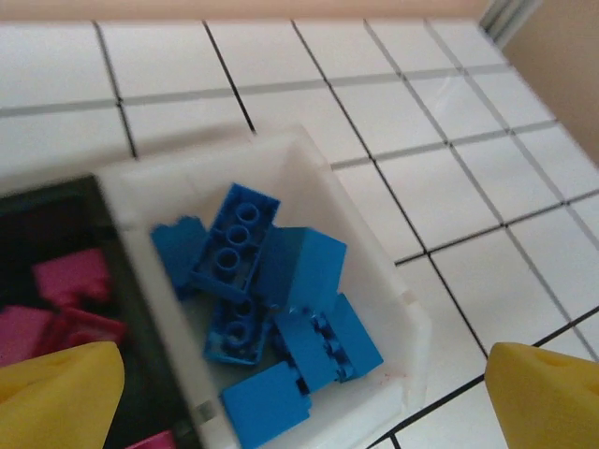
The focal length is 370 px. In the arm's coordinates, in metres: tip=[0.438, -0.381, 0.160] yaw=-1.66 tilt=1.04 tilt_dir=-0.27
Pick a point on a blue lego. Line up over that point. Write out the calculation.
Blue lego: pixel (265, 404)
Spot straight below the gripper: (236, 405)
Error right in the image ≈ 0.015 m
Error up in the image ≈ 0.001 m
Image right, in the arm's axes = (cos(yaw), sin(yaw)) = (cos(-1.66), sin(-1.66)) = (-0.089, -0.996)
Image up, in the arm's axes = (-sin(yaw), cos(yaw)) = (0.996, -0.089)
Move = error right * image right + error up * image up = 0.015 * (-0.089, -0.996) + 0.001 * (0.996, -0.089) = (0.000, -0.015) m
Goal = tip + move = (0.438, -0.381) + (0.000, -0.015) = (0.438, -0.396) m
Length of the move = sqrt(0.000^2 + (-0.015)^2) = 0.015 m
Lined up before moving (within 0.02 m)? 0.015 < 0.02, so yes
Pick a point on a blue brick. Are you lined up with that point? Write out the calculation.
Blue brick: pixel (302, 259)
Spot straight below the gripper: (236, 405)
Error right in the image ≈ 0.021 m
Error up in the image ≈ 0.064 m
Image right, in the arm's axes = (cos(yaw), sin(yaw)) = (cos(-1.66), sin(-1.66)) = (-0.089, -0.996)
Image up, in the arm's axes = (-sin(yaw), cos(yaw)) = (0.996, -0.089)
Move = error right * image right + error up * image up = 0.021 * (-0.089, -0.996) + 0.064 * (0.996, -0.089) = (0.062, -0.027) m
Goal = tip + move = (0.438, -0.381) + (0.062, -0.027) = (0.500, -0.408) m
Length of the move = sqrt(0.062^2 + (-0.027)^2) = 0.068 m
Lined up (within 0.02 m)? 0.068 >= 0.02, so no
